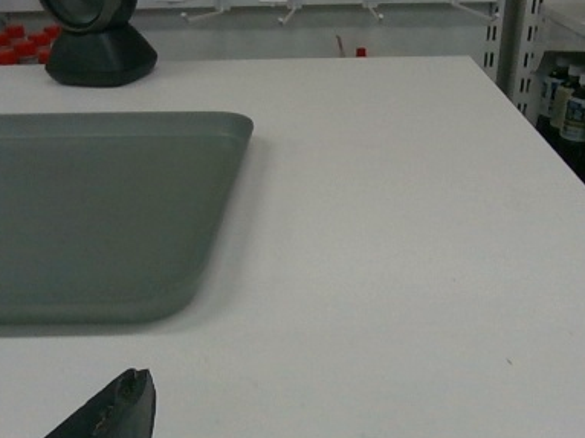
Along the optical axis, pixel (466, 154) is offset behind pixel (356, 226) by 3.6 in.
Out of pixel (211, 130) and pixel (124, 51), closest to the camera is pixel (211, 130).
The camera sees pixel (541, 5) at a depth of 43.9 in.
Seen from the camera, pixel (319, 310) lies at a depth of 11.3 in.
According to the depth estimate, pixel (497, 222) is 14.1 in from the camera.
